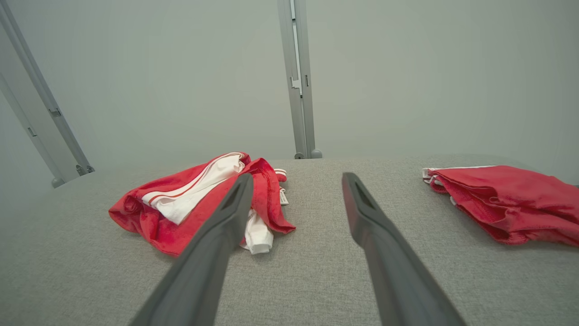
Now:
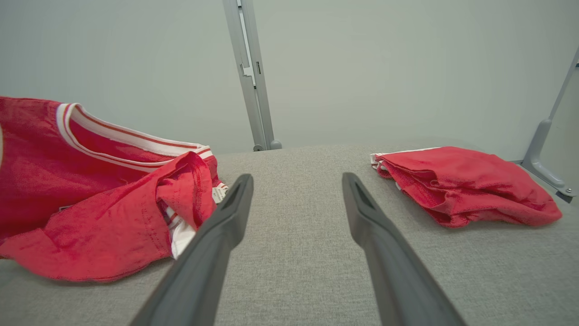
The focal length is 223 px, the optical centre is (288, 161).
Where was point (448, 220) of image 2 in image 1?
[507, 236]
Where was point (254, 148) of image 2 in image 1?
[295, 156]
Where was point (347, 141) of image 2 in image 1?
[389, 154]
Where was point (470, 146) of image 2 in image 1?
[526, 166]
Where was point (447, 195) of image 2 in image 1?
[507, 212]
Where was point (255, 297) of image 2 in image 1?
[320, 289]
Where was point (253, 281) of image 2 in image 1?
[317, 275]
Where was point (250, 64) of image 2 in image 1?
[299, 77]
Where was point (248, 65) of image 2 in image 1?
[297, 78]
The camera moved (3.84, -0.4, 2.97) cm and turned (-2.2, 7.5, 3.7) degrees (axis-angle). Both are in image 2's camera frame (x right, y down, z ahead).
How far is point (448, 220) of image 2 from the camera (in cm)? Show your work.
Match in image 1: (507, 236)
Lens distortion: too large to triangulate
Depth ≈ 22.4 cm
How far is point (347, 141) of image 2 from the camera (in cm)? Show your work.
Match in image 1: (389, 154)
Lens distortion: small
Without the rotation = (389, 154) rotated by (2.2, -7.5, -3.7) degrees = (355, 141)
Shift in x = 355 - 347 = 8 px, too small to triangulate
Depth ≈ 79.0 cm
